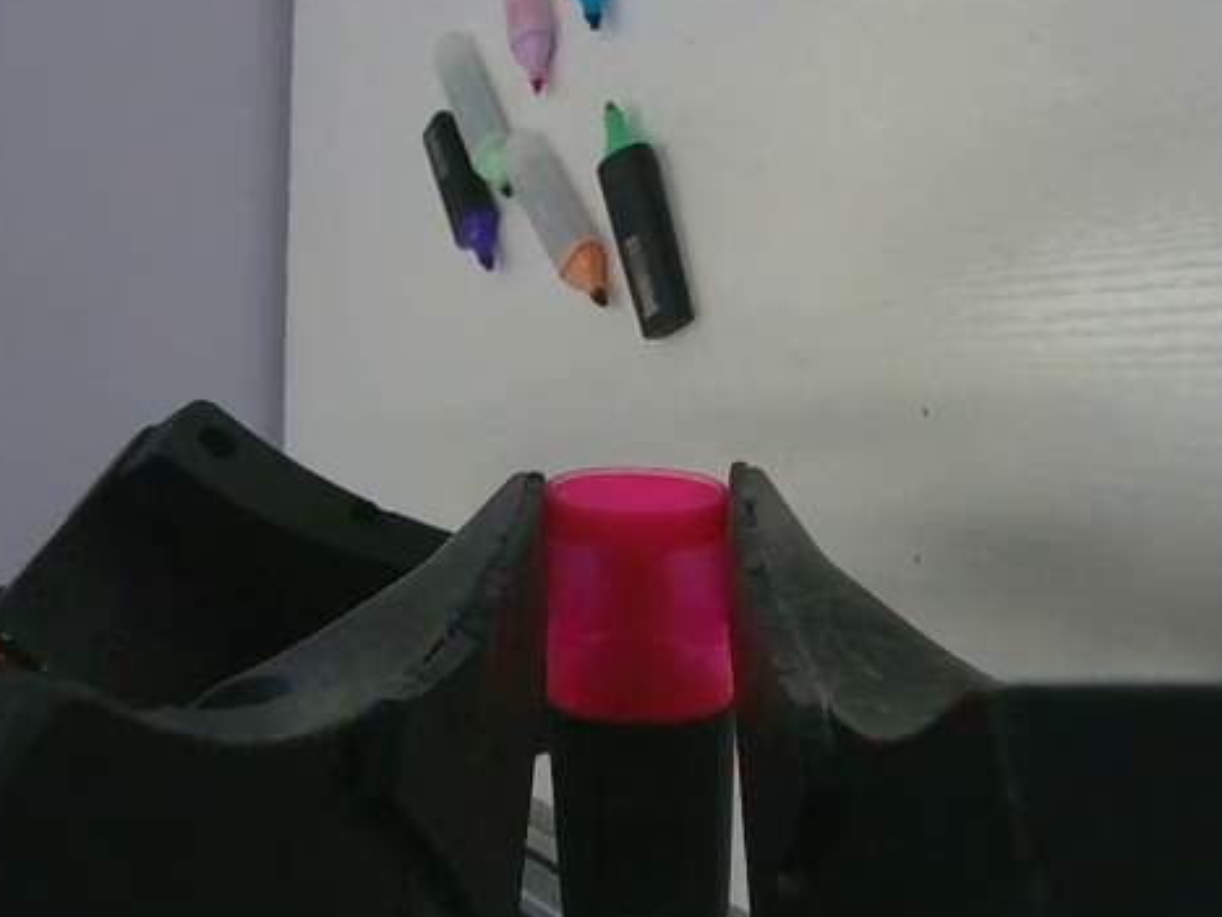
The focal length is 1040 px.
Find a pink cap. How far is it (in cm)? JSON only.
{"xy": [635, 539], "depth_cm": 13.7}
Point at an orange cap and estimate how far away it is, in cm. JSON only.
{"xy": [583, 267], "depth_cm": 42.2}
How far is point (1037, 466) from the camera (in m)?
0.281
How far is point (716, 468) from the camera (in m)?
0.376
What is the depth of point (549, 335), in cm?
45.7
